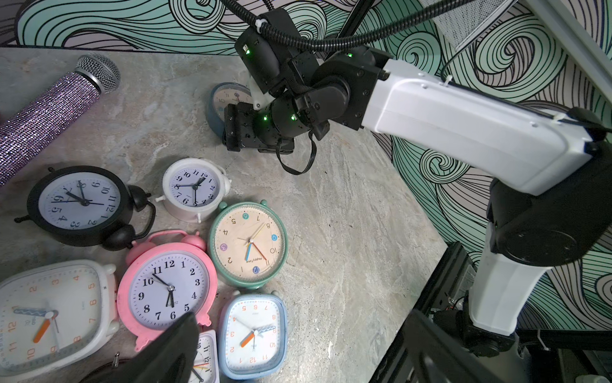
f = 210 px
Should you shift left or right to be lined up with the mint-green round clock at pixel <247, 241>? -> left
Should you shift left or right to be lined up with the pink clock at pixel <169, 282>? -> left
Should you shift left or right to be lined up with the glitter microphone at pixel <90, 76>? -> left
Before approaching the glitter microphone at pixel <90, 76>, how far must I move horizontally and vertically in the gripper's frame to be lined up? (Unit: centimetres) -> left: 31.0 / up: 9.3
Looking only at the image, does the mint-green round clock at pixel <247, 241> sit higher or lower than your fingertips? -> higher
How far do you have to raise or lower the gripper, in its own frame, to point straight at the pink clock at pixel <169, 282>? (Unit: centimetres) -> down: 12.8
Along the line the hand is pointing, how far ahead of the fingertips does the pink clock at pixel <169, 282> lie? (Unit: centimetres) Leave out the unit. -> 13.5
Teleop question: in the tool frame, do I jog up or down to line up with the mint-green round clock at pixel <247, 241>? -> down
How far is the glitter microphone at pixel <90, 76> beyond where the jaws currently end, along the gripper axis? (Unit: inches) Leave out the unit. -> 11.5
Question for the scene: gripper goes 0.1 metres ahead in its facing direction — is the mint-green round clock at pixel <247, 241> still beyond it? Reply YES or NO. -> YES
